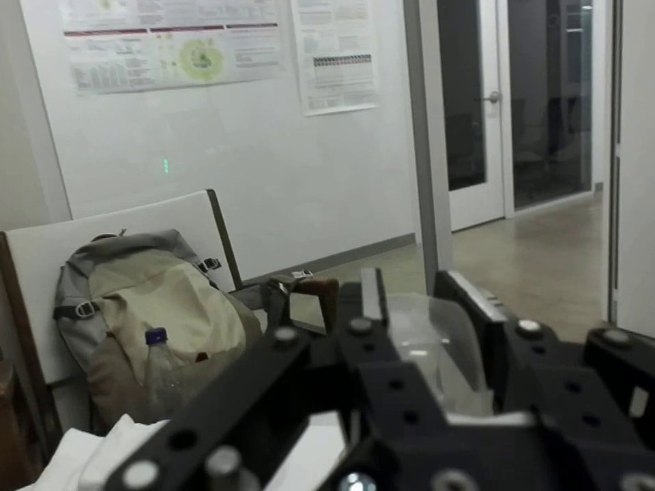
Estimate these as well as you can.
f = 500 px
Query: I want to know how far the purple-capped bottle at pixel column 161, row 378 is from the camera. Roughly is fine.
Result: 3 ft
Query: I want to know how far the wall posters at pixel column 173, row 58 is from the camera. Roughly is fine.
Result: 7 ft
Query: I want to know how far the spot at column 505, row 187 is from the camera. Roughly is fine.
Result: 13 ft
Query: I want to know how far the spot at column 183, row 349 is from the camera. Roughly is fine.
Result: 3 ft
Query: I want to know how far the spot at column 182, row 86 is from the camera. Roughly is fine.
Result: 7 ft
Query: I want to know how far the spot at column 386, row 82 is from the camera. Roughly is fine.
Result: 9 ft
Query: Which is the closer of the two, the spot at column 110, row 266 or the spot at column 109, row 448?
Result: the spot at column 109, row 448
